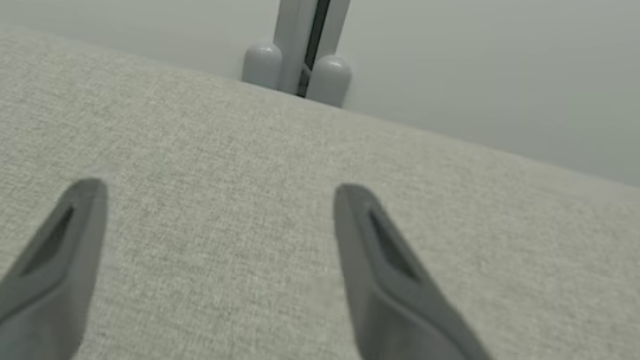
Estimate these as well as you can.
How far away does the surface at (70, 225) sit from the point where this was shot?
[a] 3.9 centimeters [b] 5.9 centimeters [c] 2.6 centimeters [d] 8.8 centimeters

[d]

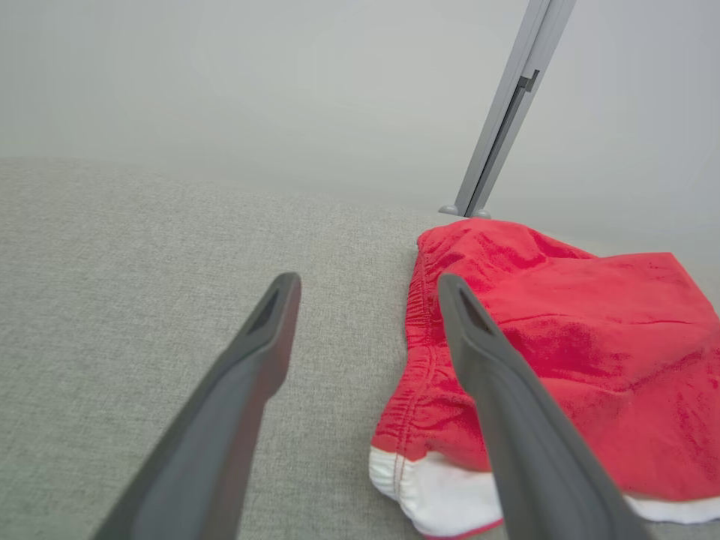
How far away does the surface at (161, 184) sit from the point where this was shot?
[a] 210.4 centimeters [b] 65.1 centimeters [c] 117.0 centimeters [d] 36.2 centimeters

[d]

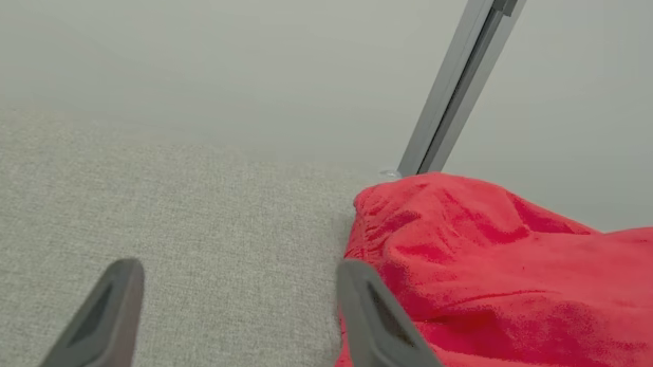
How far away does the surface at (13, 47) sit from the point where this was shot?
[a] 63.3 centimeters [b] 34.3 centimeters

[a]

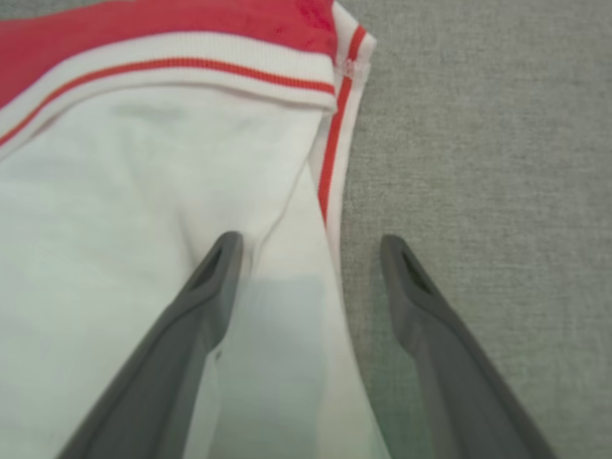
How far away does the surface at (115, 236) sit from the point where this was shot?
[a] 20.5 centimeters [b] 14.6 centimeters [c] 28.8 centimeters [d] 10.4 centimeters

[d]

